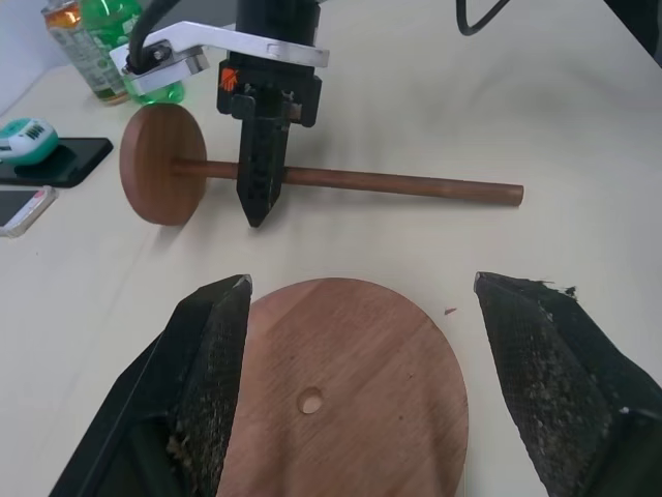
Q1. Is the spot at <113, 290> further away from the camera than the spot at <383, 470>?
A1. Yes.

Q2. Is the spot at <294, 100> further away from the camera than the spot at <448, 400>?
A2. Yes.

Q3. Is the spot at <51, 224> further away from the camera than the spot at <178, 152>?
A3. Yes.

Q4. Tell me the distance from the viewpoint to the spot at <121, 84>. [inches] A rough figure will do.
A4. 21 in.

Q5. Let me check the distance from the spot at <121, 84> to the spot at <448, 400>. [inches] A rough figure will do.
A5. 22 in.

